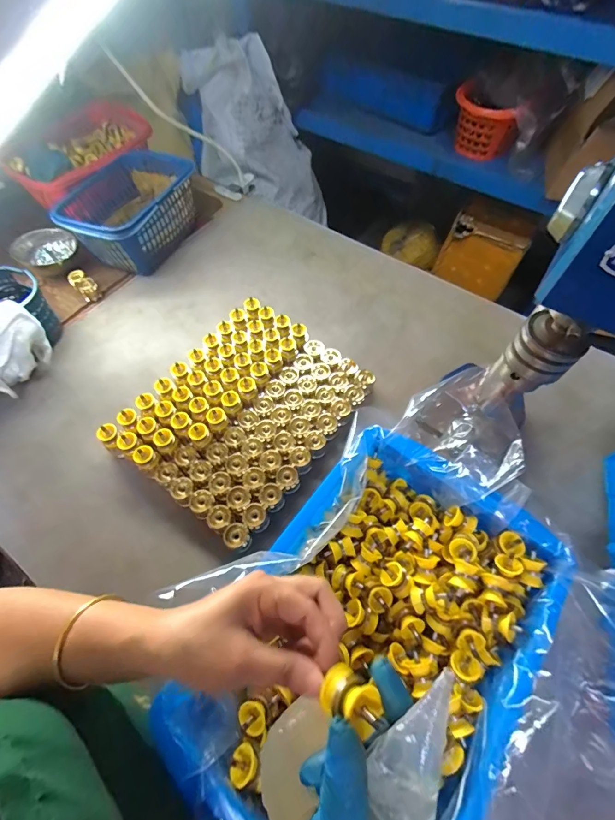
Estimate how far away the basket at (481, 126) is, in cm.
95.7
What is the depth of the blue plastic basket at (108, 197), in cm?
71.0
